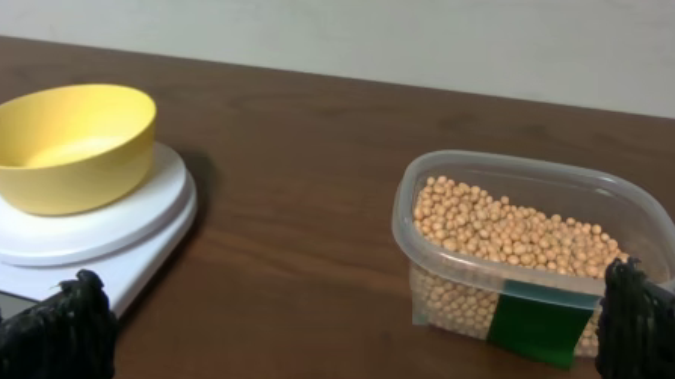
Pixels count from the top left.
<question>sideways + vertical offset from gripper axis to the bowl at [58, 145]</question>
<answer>8.8 in to the left, then 3.2 in down</answer>
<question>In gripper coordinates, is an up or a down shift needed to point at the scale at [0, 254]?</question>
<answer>down</answer>
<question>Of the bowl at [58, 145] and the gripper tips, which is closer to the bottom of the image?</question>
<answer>the gripper tips</answer>
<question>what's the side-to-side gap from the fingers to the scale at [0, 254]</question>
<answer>8.5 in to the left</answer>
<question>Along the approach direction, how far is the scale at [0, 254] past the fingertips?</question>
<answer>6.8 in</answer>
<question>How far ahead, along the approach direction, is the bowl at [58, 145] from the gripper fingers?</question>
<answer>10.5 in</answer>
